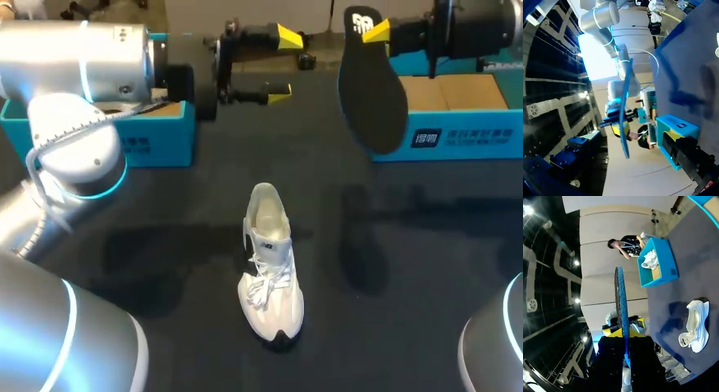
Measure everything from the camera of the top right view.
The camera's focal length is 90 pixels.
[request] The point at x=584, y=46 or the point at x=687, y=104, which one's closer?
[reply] The point at x=687, y=104.
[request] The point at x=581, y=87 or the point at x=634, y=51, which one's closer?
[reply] The point at x=634, y=51.
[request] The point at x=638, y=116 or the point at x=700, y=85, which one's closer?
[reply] The point at x=700, y=85.
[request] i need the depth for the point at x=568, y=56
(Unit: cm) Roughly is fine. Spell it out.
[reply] Three hundred seventy-six centimetres.
